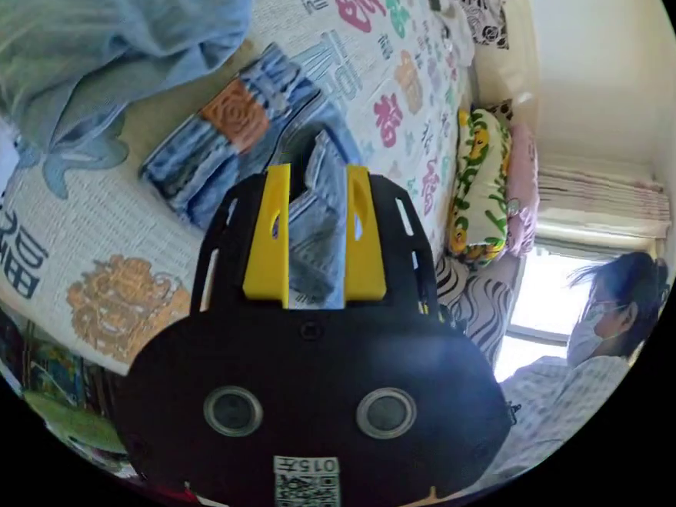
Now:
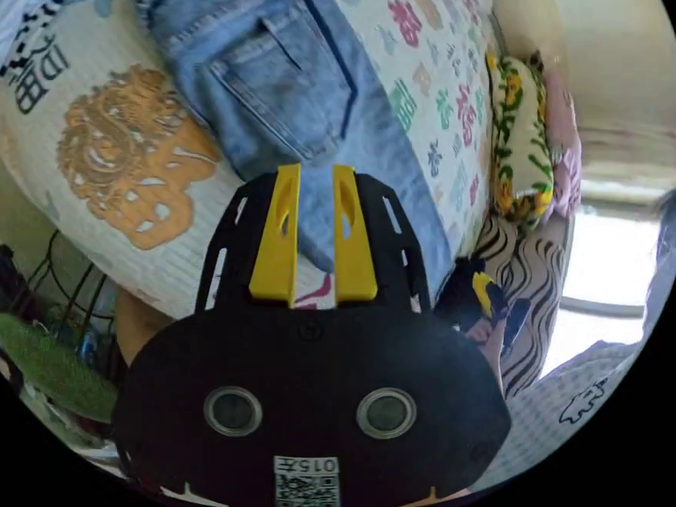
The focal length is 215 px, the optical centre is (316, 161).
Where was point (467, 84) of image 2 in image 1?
[435, 155]
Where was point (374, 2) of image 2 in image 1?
[361, 110]
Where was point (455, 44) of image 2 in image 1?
[431, 118]
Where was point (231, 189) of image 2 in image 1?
hidden
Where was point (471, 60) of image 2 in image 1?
[444, 125]
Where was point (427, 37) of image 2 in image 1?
[406, 128]
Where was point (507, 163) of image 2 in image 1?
[464, 215]
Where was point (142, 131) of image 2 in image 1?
[148, 307]
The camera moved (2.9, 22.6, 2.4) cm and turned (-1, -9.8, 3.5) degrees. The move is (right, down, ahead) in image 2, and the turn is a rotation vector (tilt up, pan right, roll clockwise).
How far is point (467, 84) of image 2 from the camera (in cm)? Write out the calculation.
In image 1: (435, 155)
Lens distortion: too large to triangulate
Depth by eye ≈ 67.6 cm
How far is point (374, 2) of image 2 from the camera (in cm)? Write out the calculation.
In image 1: (361, 110)
Lens distortion: too large to triangulate
Depth by eye ≈ 38.4 cm
